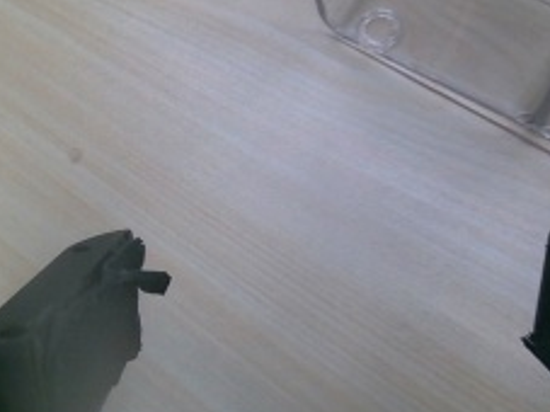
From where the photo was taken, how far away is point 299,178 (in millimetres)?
182

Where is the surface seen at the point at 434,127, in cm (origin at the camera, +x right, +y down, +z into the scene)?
(5.3, -2.6, 17.5)

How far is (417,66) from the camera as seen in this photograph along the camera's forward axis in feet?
0.592

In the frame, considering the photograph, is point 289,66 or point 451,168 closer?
point 451,168

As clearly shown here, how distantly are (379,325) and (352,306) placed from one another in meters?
0.010

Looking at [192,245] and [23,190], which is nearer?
[192,245]

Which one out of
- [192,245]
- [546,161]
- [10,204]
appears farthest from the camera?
[10,204]

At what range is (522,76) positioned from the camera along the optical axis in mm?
172

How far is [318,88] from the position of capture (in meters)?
0.188

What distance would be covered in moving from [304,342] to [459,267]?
2.15 inches

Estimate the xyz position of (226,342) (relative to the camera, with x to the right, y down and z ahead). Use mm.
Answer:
(-16, 46, 175)

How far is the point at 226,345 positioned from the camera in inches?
6.87

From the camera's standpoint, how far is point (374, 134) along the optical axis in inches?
7.06

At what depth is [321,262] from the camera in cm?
17.3

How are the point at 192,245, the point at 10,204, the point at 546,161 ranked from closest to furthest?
the point at 546,161, the point at 192,245, the point at 10,204

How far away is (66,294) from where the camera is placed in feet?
0.244

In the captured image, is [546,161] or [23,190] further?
[23,190]

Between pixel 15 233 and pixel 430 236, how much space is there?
154mm

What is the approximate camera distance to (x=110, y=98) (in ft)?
0.686

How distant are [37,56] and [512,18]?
18.4 cm

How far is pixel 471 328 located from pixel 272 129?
3.69 inches

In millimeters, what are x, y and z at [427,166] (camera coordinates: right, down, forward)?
(50, -13, 172)

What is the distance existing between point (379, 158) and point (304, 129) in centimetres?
2.9
